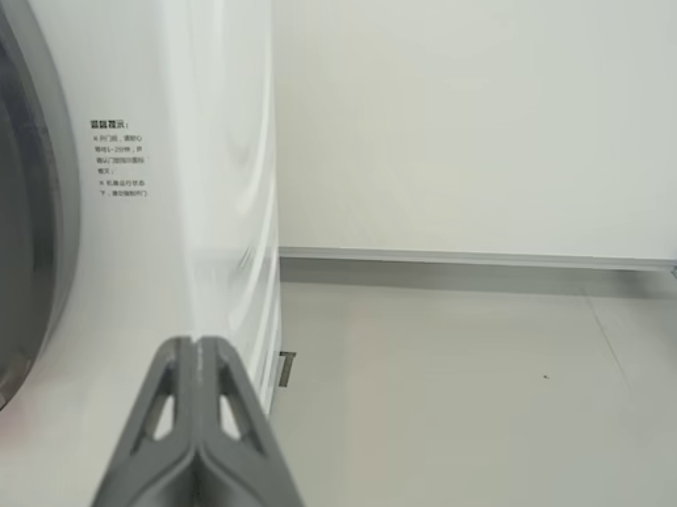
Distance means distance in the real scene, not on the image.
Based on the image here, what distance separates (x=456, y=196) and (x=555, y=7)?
0.893 feet

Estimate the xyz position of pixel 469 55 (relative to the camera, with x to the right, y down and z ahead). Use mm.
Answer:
(162, -258, 938)

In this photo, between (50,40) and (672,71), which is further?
(672,71)

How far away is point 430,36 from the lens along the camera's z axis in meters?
0.93

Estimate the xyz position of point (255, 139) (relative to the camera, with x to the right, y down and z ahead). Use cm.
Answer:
(-7.7, -10.4, 59.8)

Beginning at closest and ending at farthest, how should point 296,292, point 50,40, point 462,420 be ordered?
point 50,40 < point 462,420 < point 296,292

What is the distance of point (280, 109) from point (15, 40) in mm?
697

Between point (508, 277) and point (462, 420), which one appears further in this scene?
point (508, 277)

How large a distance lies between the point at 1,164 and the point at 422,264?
943 millimetres

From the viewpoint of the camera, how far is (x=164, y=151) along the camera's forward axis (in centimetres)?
34.0

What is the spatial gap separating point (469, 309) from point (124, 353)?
73.9 cm

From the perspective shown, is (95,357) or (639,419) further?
(639,419)

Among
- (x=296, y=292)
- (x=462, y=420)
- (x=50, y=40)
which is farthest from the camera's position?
(x=296, y=292)

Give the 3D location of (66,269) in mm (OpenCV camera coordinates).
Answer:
(-153, 8, 343)

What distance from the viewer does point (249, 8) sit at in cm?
54.0

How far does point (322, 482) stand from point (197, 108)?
0.50 metres

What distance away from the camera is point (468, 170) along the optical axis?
3.336 feet

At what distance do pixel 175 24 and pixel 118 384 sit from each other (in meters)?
0.23

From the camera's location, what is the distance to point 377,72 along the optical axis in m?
0.95

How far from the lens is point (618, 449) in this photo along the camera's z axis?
80.1 cm

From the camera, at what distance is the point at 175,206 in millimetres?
354

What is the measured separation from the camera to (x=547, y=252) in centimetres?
107.8

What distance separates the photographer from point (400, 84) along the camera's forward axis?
95.7cm
